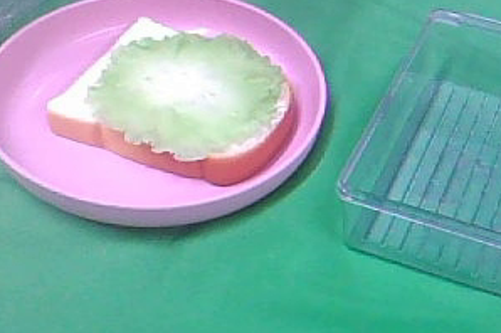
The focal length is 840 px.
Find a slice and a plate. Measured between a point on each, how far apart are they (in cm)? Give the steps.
Slice: pixel (187, 103), depth ≈ 49.7 cm
Plate: pixel (89, 182), depth ≈ 48.8 cm
Offset in the image plane ≈ 7.3 cm
Depth offset = 49.7 − 48.8 = 0.9 cm
Straight-line distance = √(offset in the image plane² + depth offset²) = √(7.3² + 0.9²) = 7.4 cm
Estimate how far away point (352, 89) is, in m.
0.566
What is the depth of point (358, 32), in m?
0.610
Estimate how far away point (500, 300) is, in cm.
45.3
